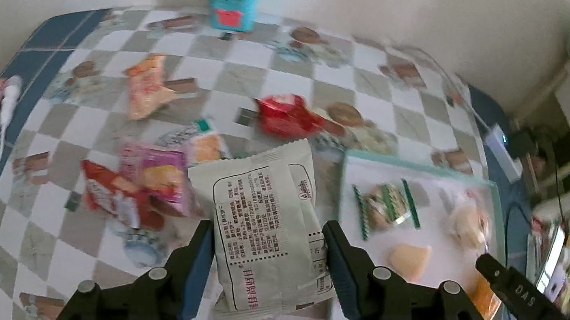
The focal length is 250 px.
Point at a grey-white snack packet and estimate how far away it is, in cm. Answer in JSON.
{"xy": [264, 200], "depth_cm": 10.8}
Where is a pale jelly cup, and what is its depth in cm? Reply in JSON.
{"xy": [410, 259], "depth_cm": 22.4}
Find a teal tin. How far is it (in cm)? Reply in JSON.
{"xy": [233, 2], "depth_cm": 32.3}
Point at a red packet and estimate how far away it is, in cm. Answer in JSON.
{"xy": [284, 115], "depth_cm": 25.6}
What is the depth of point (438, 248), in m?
0.254
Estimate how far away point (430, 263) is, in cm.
24.4
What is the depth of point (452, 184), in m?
0.291
